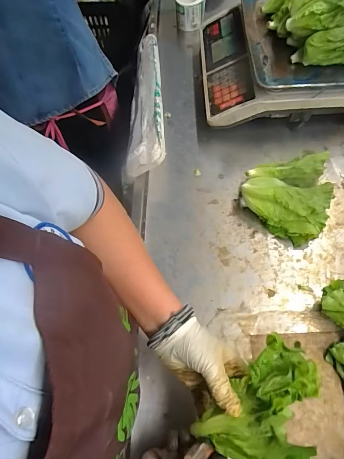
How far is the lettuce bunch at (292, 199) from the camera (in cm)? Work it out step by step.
Edges: (298, 156), (298, 247)
Physical size ~ 16.2 cm
Size in the image = 247 - 156 = 91 px
Focal length ~ 320 px
Depth = focal length * physical size / size in the image = 320 * 16.2 / 91 = 57.0 cm
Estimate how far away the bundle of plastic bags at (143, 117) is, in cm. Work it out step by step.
Edges: (150, 33), (130, 182)
Physical size ~ 31.3 cm
Size in the image = sqrt((150 - 130)**2 + (182 - 33)**2) = 150 px
Depth = focal length * physical size / size in the image = 320 * 31.3 / 150 = 66.8 cm
